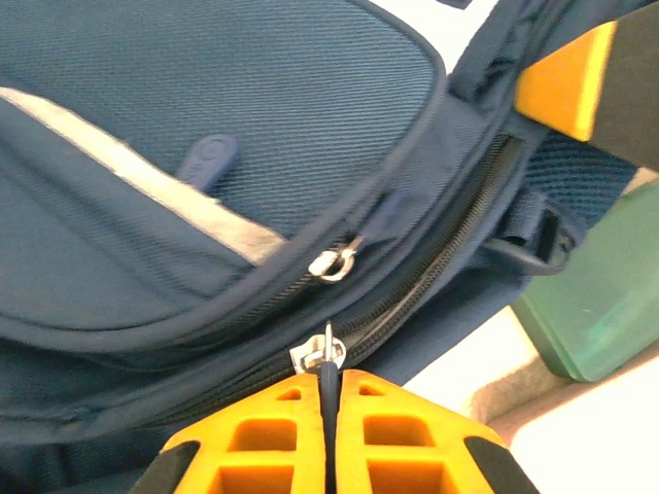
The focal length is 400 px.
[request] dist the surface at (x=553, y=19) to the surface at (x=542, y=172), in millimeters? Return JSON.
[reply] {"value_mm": 62}
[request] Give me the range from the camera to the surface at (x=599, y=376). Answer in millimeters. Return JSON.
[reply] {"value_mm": 201}
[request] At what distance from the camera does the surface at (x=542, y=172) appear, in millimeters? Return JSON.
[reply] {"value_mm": 149}
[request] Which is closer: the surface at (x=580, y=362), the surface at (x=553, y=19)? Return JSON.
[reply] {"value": "surface at (x=553, y=19)"}
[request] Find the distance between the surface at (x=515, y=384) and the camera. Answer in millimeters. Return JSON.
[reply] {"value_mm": 219}
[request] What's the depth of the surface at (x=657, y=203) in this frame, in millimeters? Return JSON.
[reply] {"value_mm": 229}
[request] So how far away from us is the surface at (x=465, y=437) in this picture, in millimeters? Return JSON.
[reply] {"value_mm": 63}
